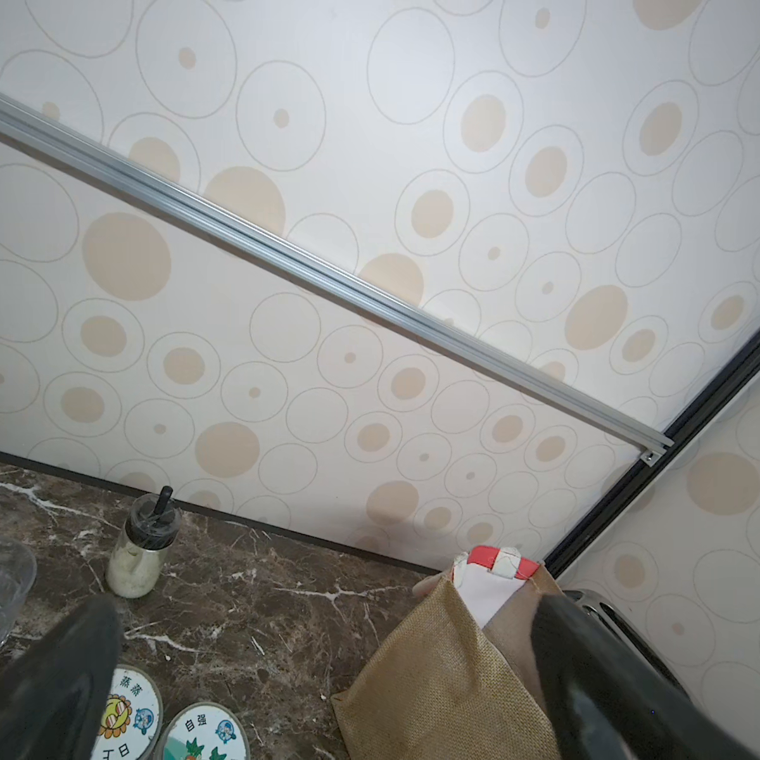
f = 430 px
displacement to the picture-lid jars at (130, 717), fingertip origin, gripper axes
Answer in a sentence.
That's 0.166 m to the left, 0.319 m down and 0.141 m forward.
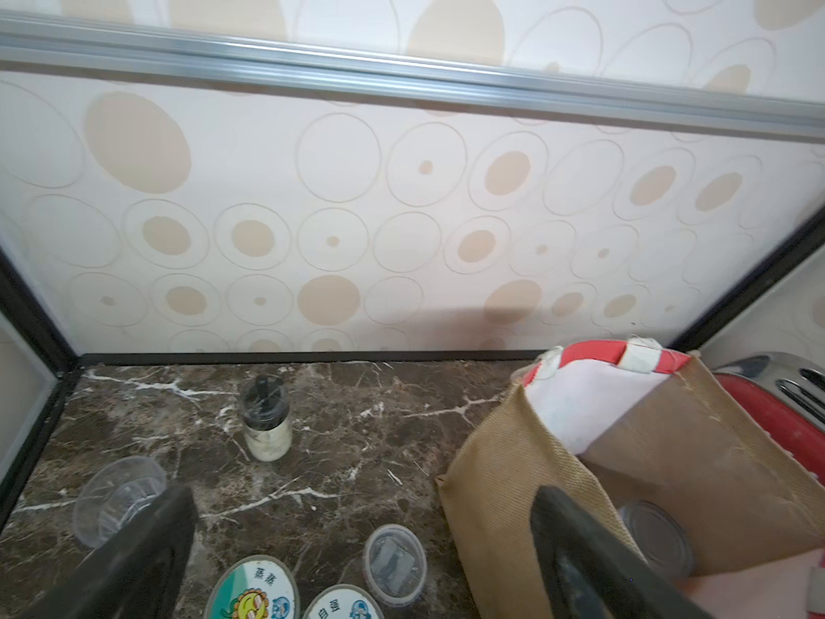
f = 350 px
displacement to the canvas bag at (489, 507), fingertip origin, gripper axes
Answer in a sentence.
That's 0.134 m to the right, 0.255 m down and 0.177 m forward.
